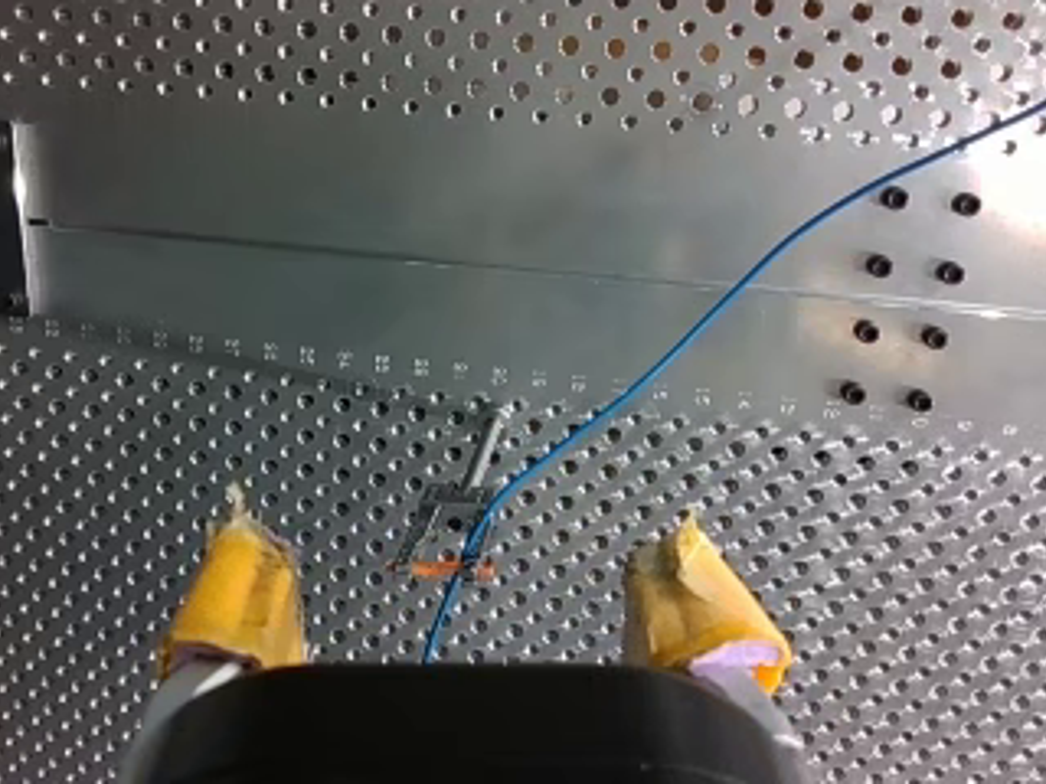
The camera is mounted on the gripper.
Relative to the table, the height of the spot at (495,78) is 0.0 cm.
